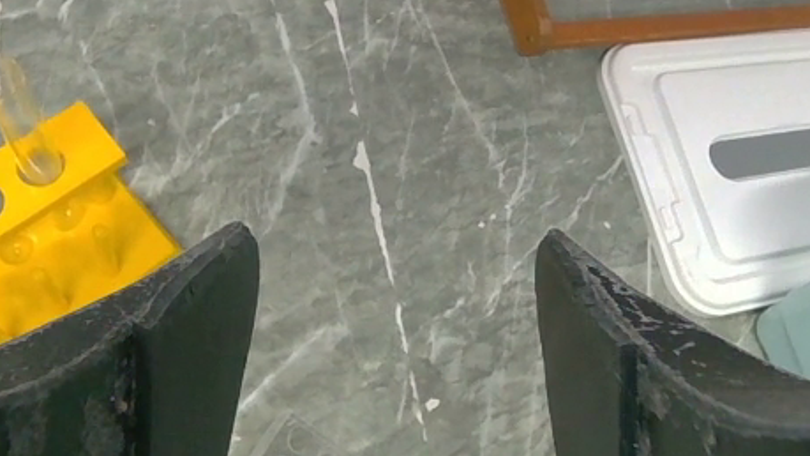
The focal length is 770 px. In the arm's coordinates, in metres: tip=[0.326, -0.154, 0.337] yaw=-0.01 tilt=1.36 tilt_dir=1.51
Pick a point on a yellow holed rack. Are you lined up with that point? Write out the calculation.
Yellow holed rack: pixel (36, 255)
Going straight down, the gripper lands at: (269, 430)
Error right in the picture ≈ -0.139 m
Error up in the picture ≈ 0.084 m
Picture right, in the arm's axes = (cos(yaw), sin(yaw)) = (cos(-0.01), sin(-0.01)) = (1.000, -0.010)
Picture up, in the arm's axes = (-sin(yaw), cos(yaw)) = (0.010, 1.000)
Move = error right * picture right + error up * picture up = -0.139 * (1.000, -0.010) + 0.084 * (0.010, 1.000) = (-0.138, 0.085) m
Goal = tip + move = (0.326, -0.154) + (-0.138, 0.085) = (0.188, -0.069) m
Distance to move = sqrt((-0.138)^2 + 0.085^2) = 0.162 m
Lined up (within 0.02 m)? 0.162 >= 0.02, so no
